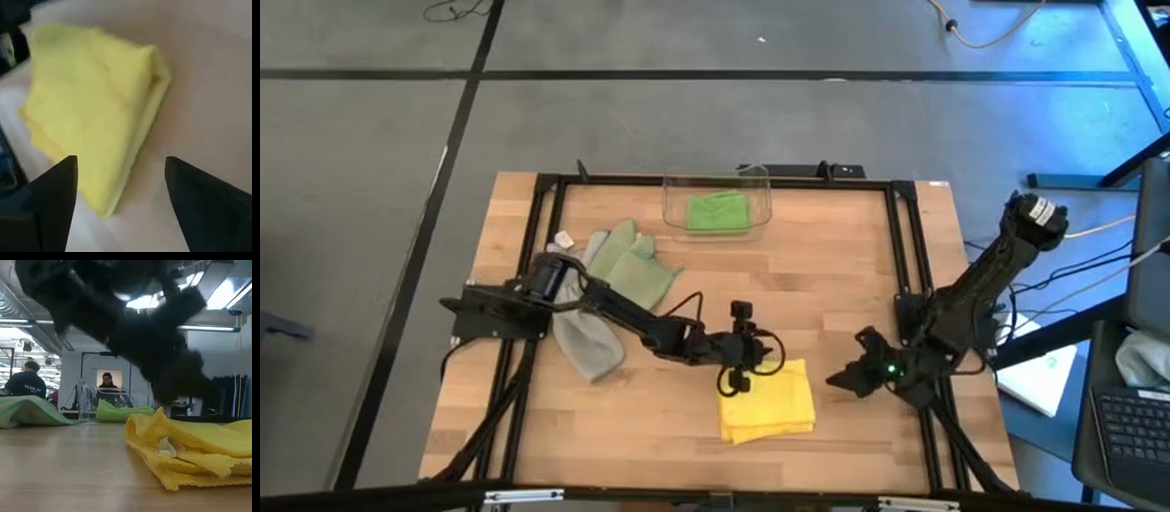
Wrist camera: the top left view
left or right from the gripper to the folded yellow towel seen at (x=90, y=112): left
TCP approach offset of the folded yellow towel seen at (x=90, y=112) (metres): 0.089
